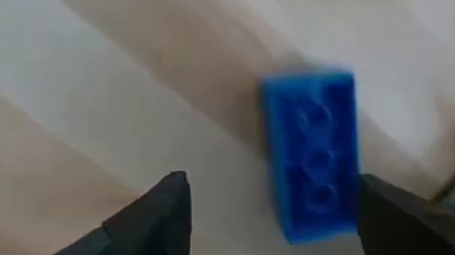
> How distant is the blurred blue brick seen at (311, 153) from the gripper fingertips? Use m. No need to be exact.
The blurred blue brick seen at (311, 153) is 0.06 meters away.
